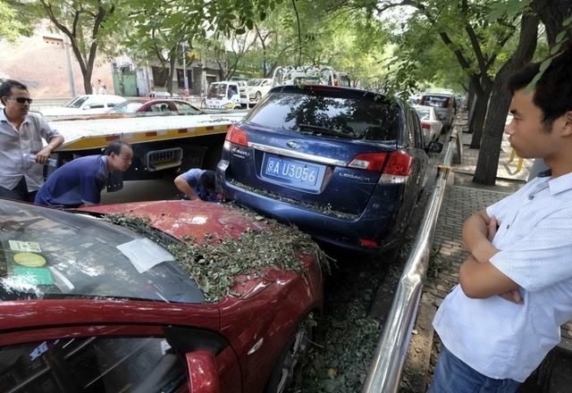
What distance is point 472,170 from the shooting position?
8406 mm

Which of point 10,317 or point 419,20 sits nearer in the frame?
point 10,317

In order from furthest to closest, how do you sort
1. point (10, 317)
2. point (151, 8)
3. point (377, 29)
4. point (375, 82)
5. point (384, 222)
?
point (377, 29)
point (375, 82)
point (384, 222)
point (151, 8)
point (10, 317)

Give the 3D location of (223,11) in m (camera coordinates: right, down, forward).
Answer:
(-0.38, -1.14, 2.13)

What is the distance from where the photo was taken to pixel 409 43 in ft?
13.3

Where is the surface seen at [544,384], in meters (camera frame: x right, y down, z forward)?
(1.62, 1.18, 2.16)

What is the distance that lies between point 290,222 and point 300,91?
131 centimetres

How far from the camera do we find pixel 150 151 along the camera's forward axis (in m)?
4.94

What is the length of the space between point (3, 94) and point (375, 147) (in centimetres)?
340

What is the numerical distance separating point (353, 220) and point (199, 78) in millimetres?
36286

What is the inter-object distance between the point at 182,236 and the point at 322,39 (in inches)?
166

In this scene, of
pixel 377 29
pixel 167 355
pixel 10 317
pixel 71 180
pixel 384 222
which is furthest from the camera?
pixel 377 29

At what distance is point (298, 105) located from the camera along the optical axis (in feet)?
10.6

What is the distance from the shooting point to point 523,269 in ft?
3.47

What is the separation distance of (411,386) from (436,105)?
54.5ft

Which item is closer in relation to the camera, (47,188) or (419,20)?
(47,188)

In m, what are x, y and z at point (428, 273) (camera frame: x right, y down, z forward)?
(1.43, 0.78, 3.46)

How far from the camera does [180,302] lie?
1.39 meters

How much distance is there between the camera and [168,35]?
222cm

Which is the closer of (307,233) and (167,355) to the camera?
(167,355)

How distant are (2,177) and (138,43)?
7.02 ft

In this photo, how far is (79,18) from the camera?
12898 mm

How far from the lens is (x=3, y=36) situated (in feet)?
39.2
